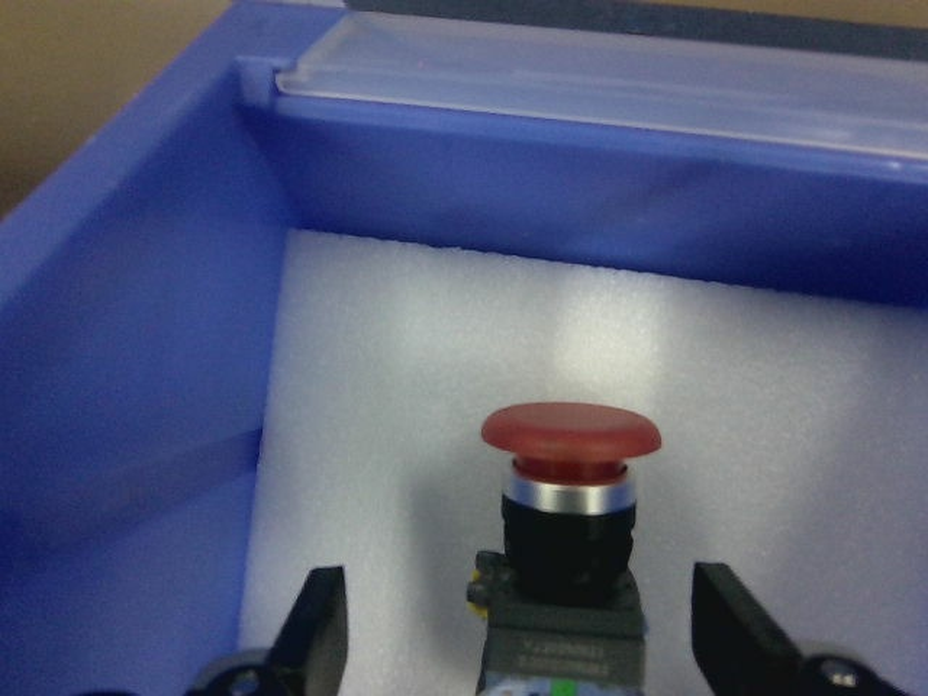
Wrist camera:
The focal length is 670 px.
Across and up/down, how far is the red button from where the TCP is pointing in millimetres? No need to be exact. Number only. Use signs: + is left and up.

-8, +40

